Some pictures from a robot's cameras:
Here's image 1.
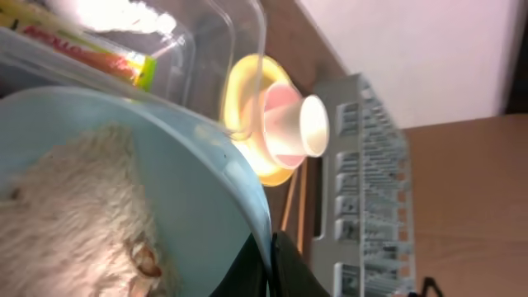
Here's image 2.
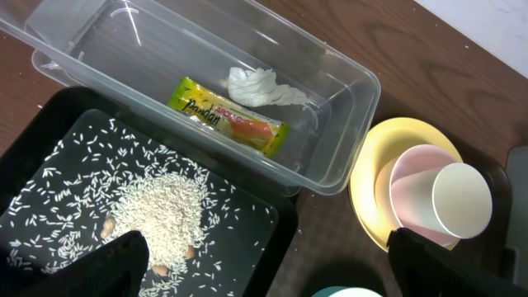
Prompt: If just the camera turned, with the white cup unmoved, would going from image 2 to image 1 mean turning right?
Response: yes

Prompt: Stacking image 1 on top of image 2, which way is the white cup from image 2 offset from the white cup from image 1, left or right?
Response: right

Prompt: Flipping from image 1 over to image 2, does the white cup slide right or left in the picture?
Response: right

